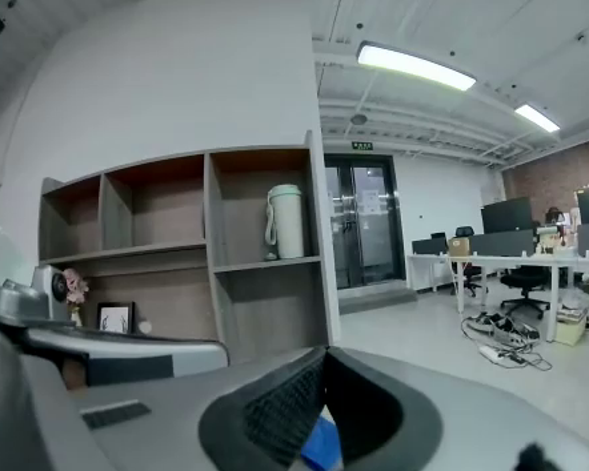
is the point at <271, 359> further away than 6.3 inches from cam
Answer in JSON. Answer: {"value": false}
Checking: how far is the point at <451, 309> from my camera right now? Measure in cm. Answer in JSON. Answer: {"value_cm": 207.6}
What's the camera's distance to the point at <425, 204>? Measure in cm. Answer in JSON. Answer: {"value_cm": 321.6}
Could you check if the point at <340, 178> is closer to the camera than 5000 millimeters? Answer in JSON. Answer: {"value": true}
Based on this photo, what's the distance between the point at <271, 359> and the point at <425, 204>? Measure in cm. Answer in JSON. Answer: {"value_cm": 400.6}
